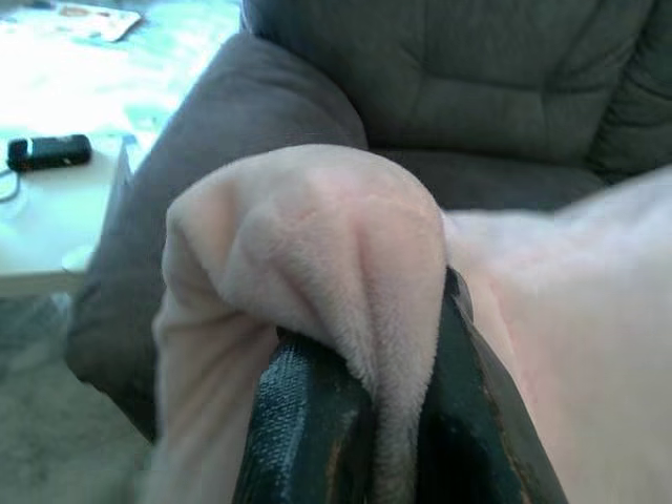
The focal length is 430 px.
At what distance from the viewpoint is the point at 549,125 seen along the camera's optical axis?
794 millimetres

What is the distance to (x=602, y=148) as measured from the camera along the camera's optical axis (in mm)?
846

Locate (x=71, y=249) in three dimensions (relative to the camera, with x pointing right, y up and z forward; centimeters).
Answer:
(-39.7, -0.1, 62.6)

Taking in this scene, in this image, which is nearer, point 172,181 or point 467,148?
point 172,181

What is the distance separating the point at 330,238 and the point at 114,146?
2.958 ft

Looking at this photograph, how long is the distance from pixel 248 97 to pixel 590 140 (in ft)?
2.221

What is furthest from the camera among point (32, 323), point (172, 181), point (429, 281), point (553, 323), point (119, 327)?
point (32, 323)

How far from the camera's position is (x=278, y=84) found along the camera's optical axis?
600 millimetres

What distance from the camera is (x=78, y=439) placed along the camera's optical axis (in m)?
0.828

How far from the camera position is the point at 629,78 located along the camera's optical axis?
786 millimetres

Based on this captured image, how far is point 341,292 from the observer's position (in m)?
0.060

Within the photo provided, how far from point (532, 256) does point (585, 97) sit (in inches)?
32.80

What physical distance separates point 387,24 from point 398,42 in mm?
31

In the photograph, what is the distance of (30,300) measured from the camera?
0.975 metres

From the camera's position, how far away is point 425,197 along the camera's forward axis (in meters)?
0.071

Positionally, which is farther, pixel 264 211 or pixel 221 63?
pixel 221 63

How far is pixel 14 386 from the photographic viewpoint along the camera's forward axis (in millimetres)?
861

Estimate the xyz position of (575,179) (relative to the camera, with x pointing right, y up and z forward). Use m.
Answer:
(0.455, 0.134, 0.809)

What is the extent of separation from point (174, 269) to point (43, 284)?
634 millimetres

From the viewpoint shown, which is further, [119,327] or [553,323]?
[119,327]

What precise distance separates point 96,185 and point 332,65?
45.6 cm

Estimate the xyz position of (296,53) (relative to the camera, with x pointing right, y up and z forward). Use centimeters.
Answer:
(-6.9, 31.9, 68.9)

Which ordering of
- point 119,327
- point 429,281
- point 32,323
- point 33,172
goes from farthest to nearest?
point 32,323, point 33,172, point 119,327, point 429,281
